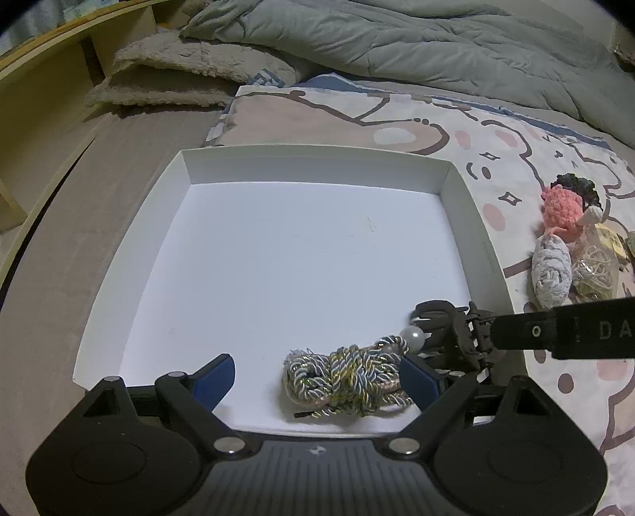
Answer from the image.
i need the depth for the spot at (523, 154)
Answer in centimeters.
37.1 centimeters
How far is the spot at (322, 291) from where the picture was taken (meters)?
0.248 meters
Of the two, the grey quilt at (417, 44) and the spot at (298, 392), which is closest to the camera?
The spot at (298, 392)
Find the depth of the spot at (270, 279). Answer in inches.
10.0 inches
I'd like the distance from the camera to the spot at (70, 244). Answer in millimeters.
307 millimeters
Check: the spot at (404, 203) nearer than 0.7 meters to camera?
Yep
